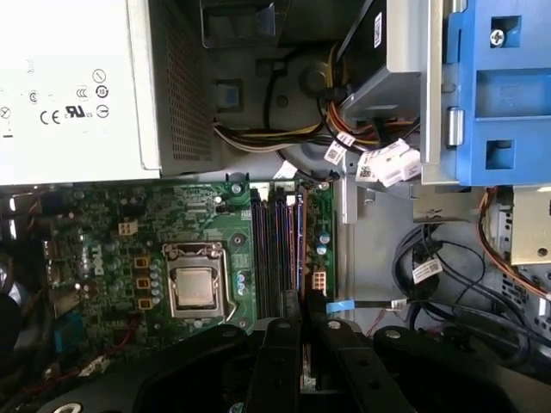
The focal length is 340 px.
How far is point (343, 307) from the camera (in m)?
0.281
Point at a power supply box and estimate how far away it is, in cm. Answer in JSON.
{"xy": [106, 101], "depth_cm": 13.5}
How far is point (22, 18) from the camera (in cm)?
13.0
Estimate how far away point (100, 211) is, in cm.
28.5
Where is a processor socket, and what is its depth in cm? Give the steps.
Pixel: (200, 292)
Endpoints: (195, 243), (204, 317)
Size in the image = sqrt((204 - 195)**2 + (317 - 243)**2) = 75 px
True size ~ 6.5 cm
Depth = focal length * true size / size in the image = 340 * 6.5 / 75 = 29.5 cm
